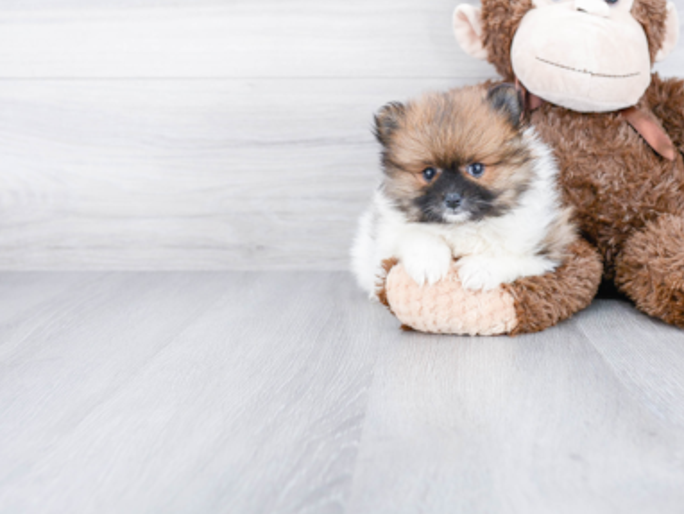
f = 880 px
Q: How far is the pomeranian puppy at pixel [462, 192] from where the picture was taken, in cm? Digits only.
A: 59
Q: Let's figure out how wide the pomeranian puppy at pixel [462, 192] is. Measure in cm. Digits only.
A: 14
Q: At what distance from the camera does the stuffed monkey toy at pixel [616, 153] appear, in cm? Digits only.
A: 68
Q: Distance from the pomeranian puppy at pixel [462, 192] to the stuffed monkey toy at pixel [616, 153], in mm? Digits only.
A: 158
